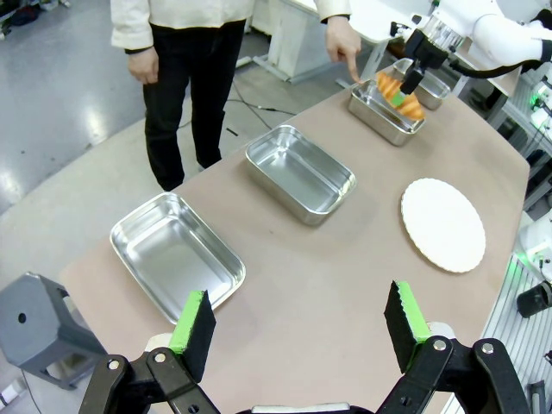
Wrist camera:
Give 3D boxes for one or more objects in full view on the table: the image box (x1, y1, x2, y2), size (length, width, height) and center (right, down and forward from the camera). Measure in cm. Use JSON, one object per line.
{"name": "rectangular metal tray", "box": [110, 192, 245, 323], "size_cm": [18.0, 13.0, 4.8], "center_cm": [-14.8, 7.5, 44.0]}
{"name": "rectangular metal tray", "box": [246, 126, 356, 225], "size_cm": [18.4, 13.7, 5.3], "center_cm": [3.6, -5.8, 56.1]}

